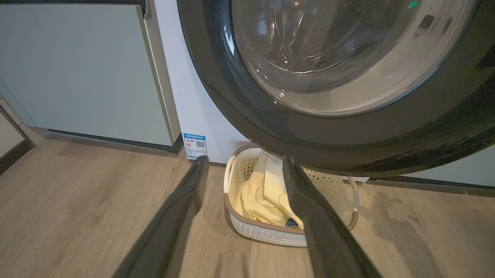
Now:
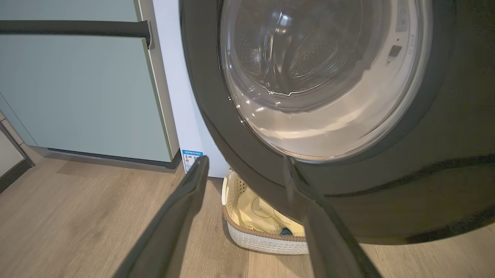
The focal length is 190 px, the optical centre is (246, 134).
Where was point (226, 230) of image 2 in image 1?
[228, 218]
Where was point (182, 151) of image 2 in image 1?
[184, 135]
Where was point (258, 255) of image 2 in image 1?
[261, 245]
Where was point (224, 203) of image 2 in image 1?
[226, 191]
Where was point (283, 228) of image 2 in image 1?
[288, 219]
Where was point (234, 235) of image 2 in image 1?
[236, 224]
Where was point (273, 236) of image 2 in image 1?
[277, 228]
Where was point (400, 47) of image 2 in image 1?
[432, 17]
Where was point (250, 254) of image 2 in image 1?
[253, 244]
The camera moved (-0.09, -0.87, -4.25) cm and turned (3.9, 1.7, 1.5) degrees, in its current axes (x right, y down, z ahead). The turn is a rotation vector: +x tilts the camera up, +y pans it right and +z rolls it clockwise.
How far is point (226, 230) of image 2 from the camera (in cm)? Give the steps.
In image 1: (228, 218)
Lens distortion: small
With the camera's turn undone = (228, 218) rotated by (-3.9, -1.7, -1.5) degrees = (224, 235)
Shift in y = 235 − 230 = 5 px, too small to triangulate
Depth ≈ 56.9 cm
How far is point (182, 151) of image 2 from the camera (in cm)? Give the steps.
In image 1: (184, 135)
Lens distortion: small
With the camera's turn undone = (184, 135) rotated by (-3.9, -1.7, -1.5) degrees = (178, 150)
Shift in x = 178 − 182 = -4 px, too small to triangulate
Depth ≈ 61.1 cm
